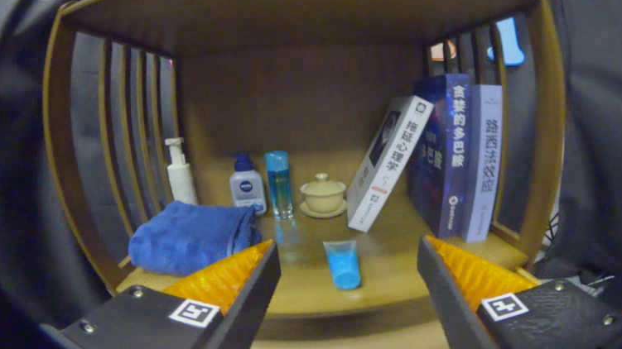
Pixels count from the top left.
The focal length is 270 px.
farther target (the white book at (388, 162), the saucer at (336, 212)): The saucer.
3D distance between the white pump bottle at (179, 172) and the small blue tube at (343, 263): 33 centimeters.
camera range to the wooden cabinet at (550, 106): 20 centimeters.
more distant of the blue cap at (243, 163) / the folded blue towel at (190, 236): The blue cap.
line length the blue cap at (243, 163) to the saucer at (336, 212): 19 centimeters.
lens-to-pixel (383, 127) distance: 49 centimeters.
camera range to the bench at (384, 263): 33 centimeters.
the white pump bottle at (179, 172)-the small blue tube at (343, 263) closer to camera: The small blue tube.
